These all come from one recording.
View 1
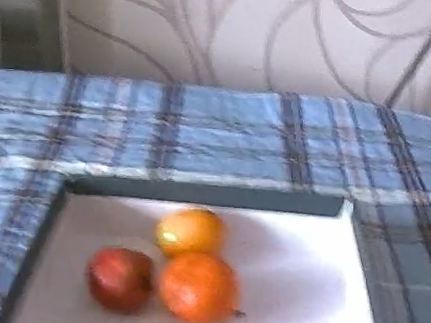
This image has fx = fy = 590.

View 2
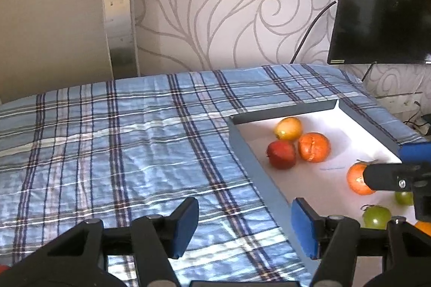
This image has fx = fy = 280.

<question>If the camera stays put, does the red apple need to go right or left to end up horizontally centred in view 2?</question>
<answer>left</answer>
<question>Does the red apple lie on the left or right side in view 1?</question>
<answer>left</answer>
